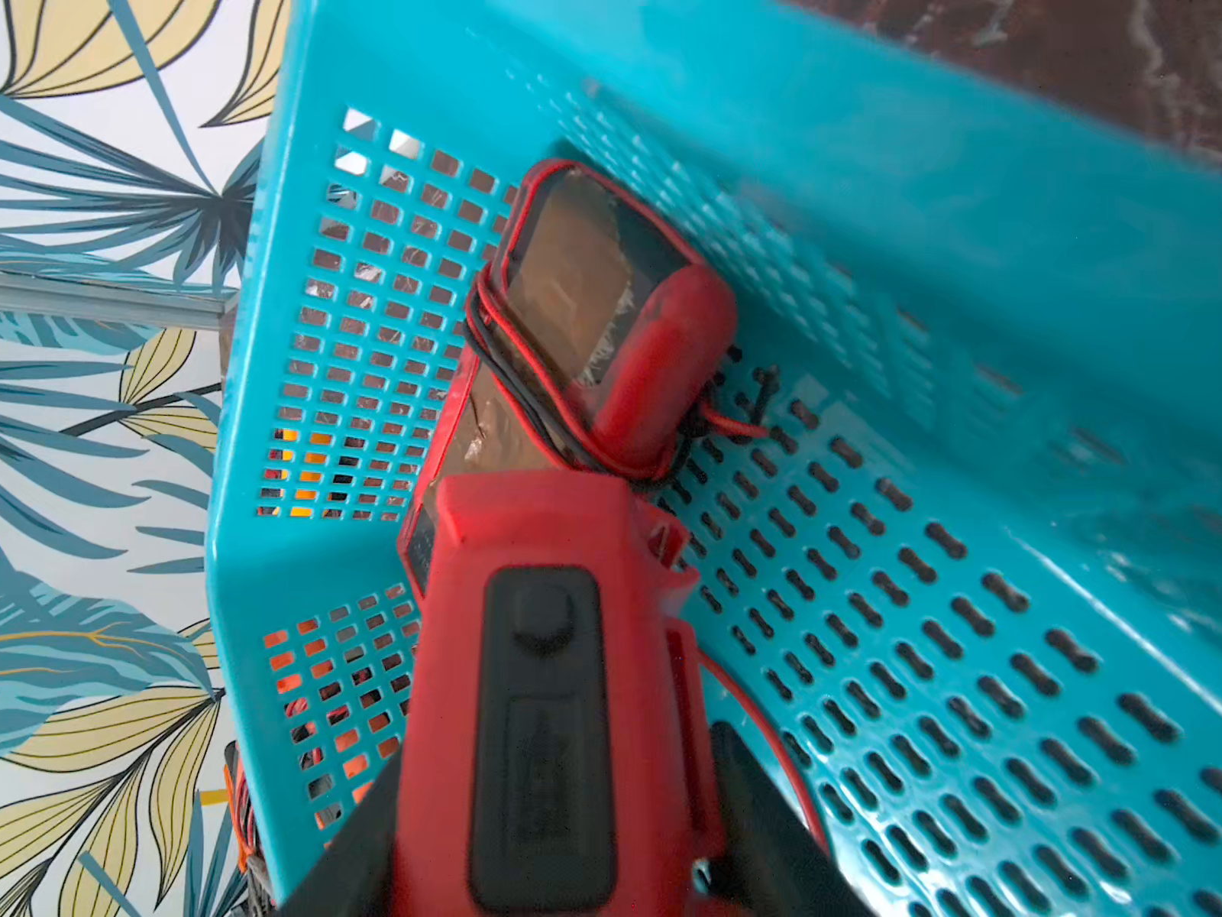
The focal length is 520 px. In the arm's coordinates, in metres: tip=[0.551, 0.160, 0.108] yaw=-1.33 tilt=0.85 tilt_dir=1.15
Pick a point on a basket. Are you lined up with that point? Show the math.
Basket: pixel (1003, 555)
Where the gripper would land if lowered straight down: (765, 630)
Offset right in the image: about 0.058 m
Offset up in the image: about 0.029 m
Image right, in the arm's axes = (cos(yaw), sin(yaw)) = (cos(-1.33), sin(-1.33)) = (0.238, -0.971)
Image up, in the arm's axes = (-sin(yaw), cos(yaw)) = (0.971, 0.238)
Move = offset right * image right + offset up * image up = 0.058 * (0.238, -0.971) + 0.029 * (0.971, 0.238) = (0.042, -0.049) m
Goal = tip + move = (0.551, 0.160) + (0.042, -0.049) = (0.593, 0.111) m
Length of the move = sqrt(0.042^2 + (-0.049)^2) = 0.065 m
Lined up (within 0.02 m)? 0.065 >= 0.02, so no
